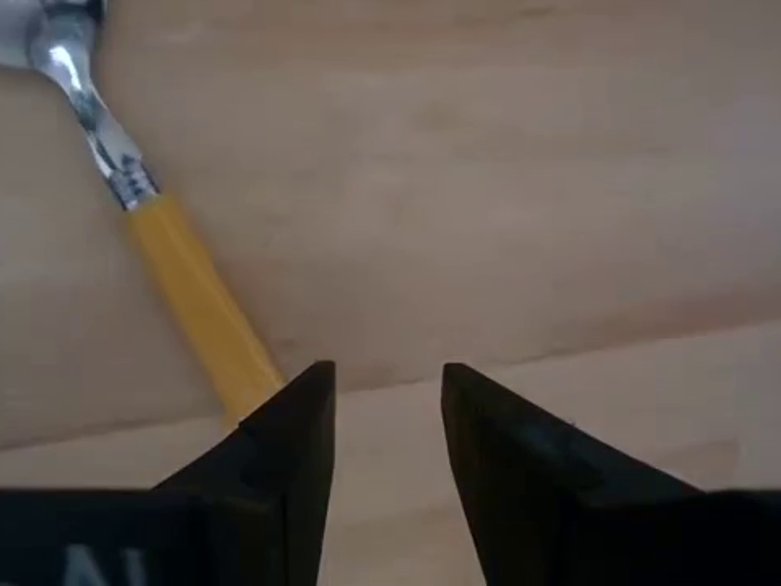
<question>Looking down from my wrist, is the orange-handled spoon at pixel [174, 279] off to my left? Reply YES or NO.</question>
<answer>YES</answer>
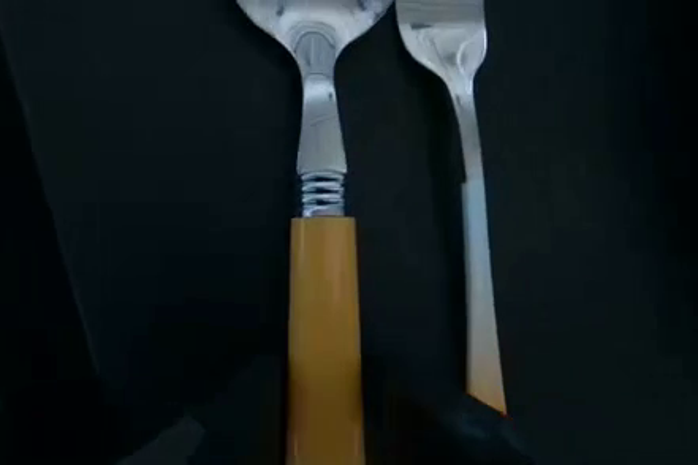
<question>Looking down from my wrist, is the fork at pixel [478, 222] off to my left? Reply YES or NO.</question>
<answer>NO</answer>
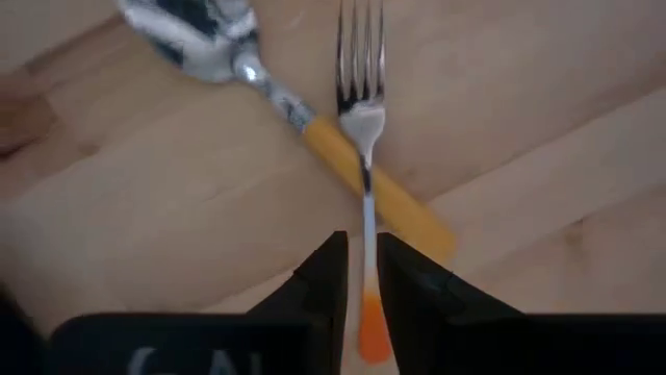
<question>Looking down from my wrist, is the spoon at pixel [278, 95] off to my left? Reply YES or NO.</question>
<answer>YES</answer>
